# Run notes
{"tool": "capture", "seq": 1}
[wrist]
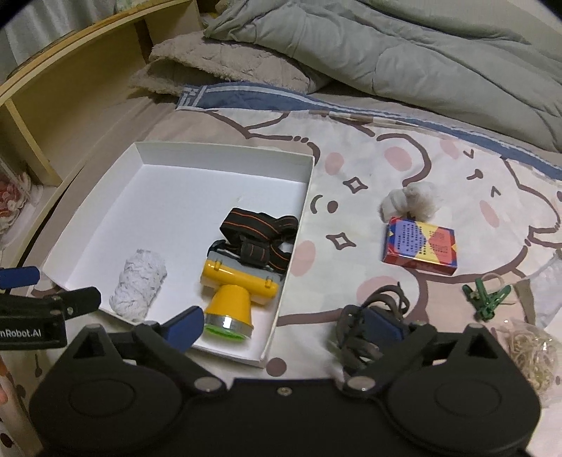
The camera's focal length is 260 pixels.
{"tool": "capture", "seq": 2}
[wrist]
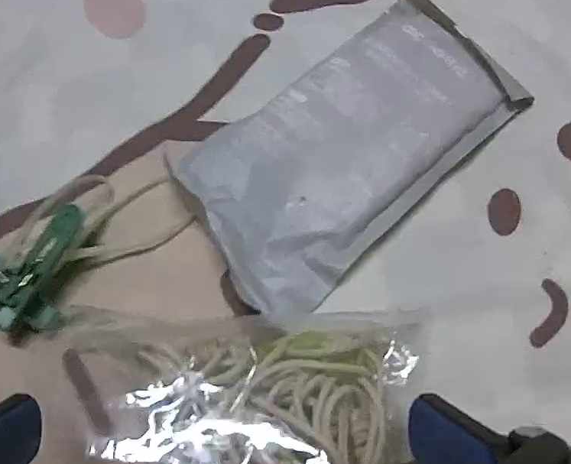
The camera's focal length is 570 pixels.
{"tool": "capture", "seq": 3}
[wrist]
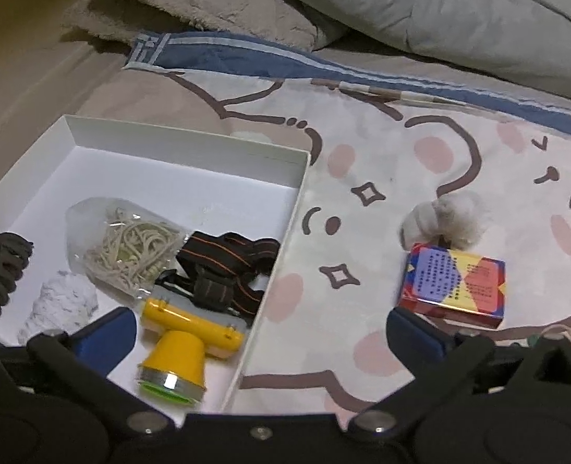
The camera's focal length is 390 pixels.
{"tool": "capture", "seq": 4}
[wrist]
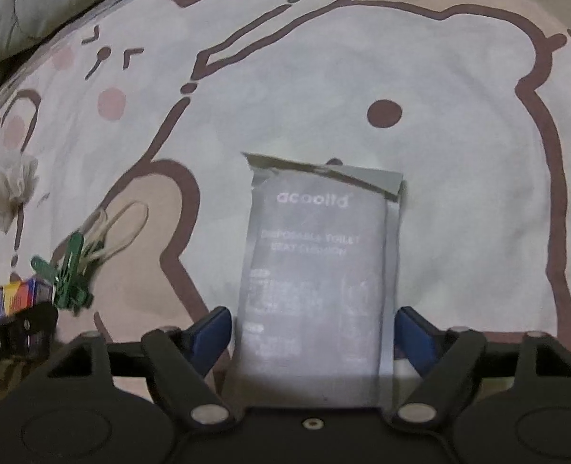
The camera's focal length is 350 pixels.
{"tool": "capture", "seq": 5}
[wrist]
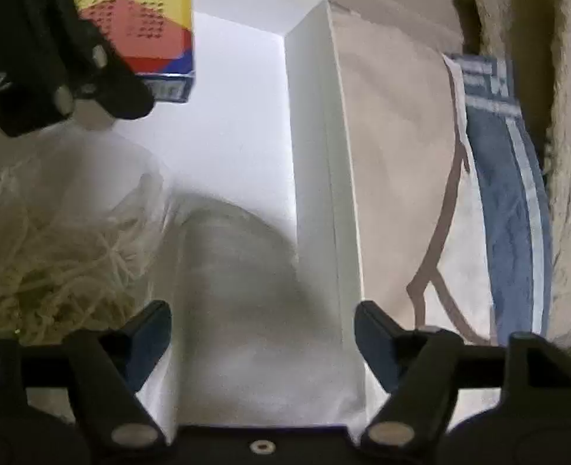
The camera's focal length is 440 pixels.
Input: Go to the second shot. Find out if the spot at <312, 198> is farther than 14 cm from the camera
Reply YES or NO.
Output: YES.
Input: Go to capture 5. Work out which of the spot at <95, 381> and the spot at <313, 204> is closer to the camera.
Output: The spot at <95, 381>, by the look of it.
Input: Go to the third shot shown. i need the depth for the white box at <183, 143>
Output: Maybe 41.3 cm.
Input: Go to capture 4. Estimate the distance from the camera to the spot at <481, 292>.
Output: Approximately 14.1 cm.
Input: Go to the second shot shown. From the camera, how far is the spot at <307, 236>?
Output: Maybe 19.6 cm.
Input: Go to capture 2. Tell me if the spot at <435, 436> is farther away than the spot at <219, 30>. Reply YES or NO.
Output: NO.
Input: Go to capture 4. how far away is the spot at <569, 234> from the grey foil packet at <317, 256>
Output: Approximately 12.9 cm.
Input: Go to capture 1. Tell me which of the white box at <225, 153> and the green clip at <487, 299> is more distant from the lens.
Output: the white box
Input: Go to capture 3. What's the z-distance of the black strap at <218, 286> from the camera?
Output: About 26.9 cm.
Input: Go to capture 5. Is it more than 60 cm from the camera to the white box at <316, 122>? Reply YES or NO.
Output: NO.
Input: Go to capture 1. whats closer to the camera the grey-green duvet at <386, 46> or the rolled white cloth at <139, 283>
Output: The rolled white cloth sits closer.
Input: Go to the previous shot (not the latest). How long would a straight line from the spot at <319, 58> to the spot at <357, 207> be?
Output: That's roughly 13.3 cm.
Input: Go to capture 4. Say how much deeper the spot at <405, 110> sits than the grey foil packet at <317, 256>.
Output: 4.6 cm.
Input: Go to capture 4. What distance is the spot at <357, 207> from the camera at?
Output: I'd say 14.2 cm.
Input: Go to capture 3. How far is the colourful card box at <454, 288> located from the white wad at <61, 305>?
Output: approx 32.2 cm
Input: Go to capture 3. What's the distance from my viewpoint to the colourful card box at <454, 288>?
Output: It's 30.0 cm away.
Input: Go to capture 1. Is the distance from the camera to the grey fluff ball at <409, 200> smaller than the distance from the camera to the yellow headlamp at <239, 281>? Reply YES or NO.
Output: NO.
